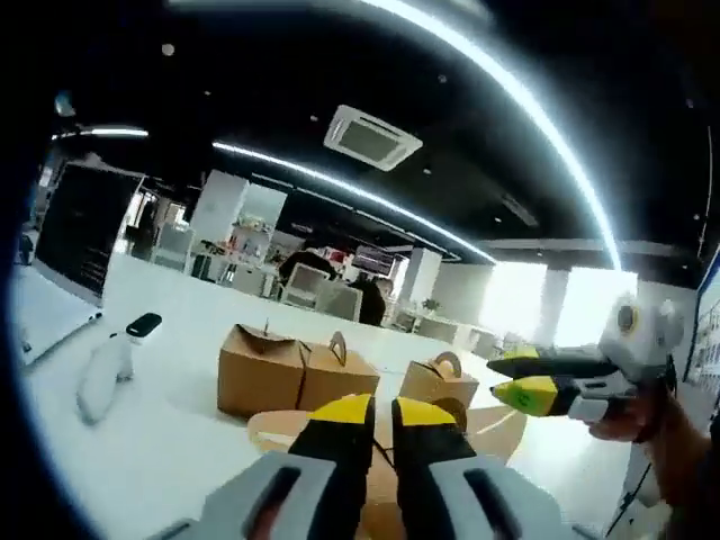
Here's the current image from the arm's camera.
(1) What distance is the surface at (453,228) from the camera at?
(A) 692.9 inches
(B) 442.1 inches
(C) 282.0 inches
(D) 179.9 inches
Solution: (D) 179.9 inches
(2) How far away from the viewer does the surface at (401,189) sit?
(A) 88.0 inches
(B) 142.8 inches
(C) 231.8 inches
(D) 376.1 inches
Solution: (B) 142.8 inches
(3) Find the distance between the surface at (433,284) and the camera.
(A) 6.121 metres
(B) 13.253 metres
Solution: (A) 6.121 metres
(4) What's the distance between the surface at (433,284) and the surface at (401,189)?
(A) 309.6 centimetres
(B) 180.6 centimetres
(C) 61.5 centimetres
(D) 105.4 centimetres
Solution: (A) 309.6 centimetres
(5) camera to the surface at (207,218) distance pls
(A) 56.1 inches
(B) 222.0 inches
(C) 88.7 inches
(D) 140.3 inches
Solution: (D) 140.3 inches
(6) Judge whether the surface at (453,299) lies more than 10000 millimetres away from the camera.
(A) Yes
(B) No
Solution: (B) No
